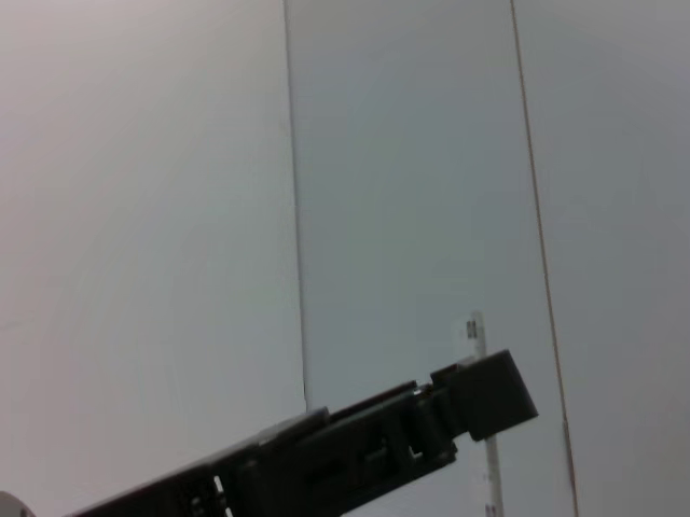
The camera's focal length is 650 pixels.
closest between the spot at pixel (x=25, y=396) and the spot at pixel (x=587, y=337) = spot at pixel (x=587, y=337)
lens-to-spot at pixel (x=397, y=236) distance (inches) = 27.6
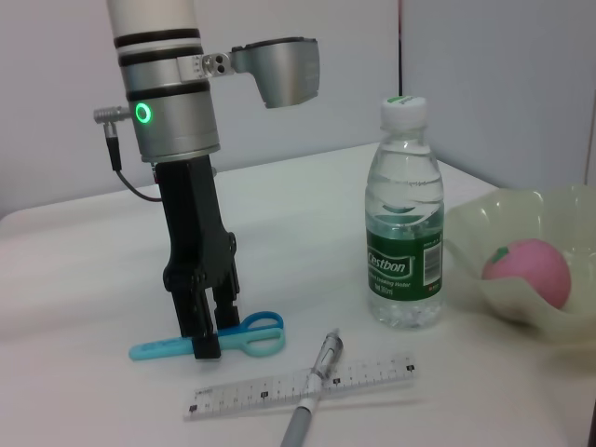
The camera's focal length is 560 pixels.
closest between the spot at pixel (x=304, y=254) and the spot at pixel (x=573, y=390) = spot at pixel (x=573, y=390)
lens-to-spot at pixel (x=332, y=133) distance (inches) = 35.6
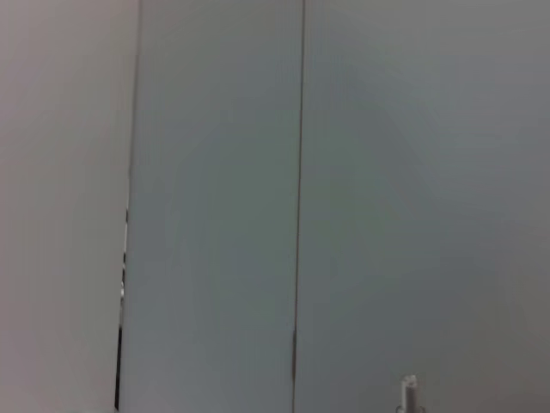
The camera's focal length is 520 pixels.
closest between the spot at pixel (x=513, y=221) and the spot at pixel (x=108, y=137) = spot at pixel (x=513, y=221)
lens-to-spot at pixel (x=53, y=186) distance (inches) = 30.0
